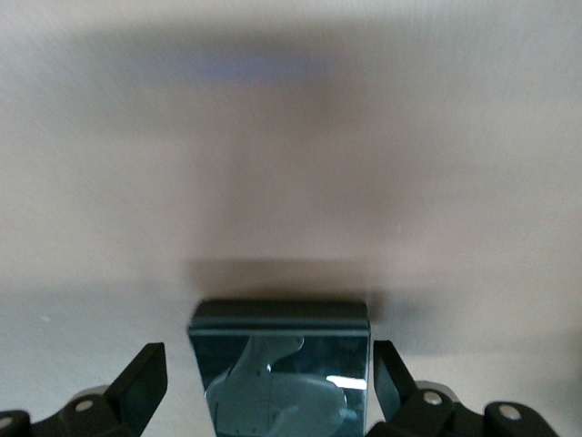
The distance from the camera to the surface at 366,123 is eleven centimetres.
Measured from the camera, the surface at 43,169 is thirteen centimetres away.
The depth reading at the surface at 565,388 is sixteen centimetres.
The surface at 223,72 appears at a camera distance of eleven centimetres.
